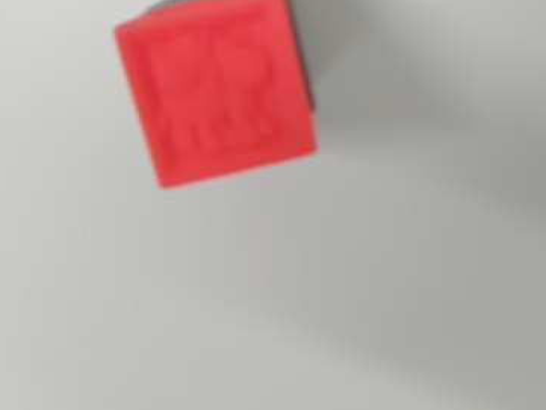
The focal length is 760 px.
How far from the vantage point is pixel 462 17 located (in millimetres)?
337

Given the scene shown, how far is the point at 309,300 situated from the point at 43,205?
137 mm

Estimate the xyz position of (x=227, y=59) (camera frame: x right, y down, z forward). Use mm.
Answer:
(-15, -47, 243)

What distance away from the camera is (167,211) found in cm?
36.8

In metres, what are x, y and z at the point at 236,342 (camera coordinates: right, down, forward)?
(-0.018, 0.069, 0.388)

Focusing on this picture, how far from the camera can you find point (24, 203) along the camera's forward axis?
0.369 meters

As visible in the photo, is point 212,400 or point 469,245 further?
point 212,400

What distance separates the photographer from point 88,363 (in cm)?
39.4

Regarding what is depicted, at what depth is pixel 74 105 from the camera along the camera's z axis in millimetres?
353

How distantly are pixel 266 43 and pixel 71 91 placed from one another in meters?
0.142

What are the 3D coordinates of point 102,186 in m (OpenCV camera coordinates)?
(-0.081, -0.009, 0.365)

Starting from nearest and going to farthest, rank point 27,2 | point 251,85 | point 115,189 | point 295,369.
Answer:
1. point 251,85
2. point 27,2
3. point 115,189
4. point 295,369

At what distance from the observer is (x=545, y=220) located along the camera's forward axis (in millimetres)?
365

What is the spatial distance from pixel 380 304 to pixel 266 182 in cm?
8.4

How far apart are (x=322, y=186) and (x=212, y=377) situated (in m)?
0.115

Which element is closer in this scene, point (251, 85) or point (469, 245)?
point (251, 85)

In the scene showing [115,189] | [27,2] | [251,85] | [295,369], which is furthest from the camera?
[295,369]

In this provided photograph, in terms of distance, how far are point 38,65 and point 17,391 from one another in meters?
0.167

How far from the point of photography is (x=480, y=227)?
1.203ft

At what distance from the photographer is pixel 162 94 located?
0.811 feet

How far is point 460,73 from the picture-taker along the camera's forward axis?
34.4 centimetres

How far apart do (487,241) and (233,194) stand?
124mm

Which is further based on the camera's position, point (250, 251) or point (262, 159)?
point (250, 251)
